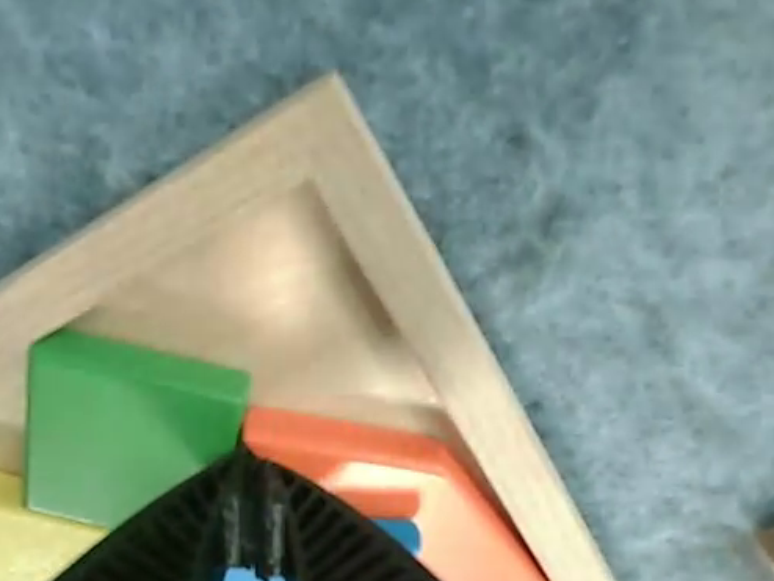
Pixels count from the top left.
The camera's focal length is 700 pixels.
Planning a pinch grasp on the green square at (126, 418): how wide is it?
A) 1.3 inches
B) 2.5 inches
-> A
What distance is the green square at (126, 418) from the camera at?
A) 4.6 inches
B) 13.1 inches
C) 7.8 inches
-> A
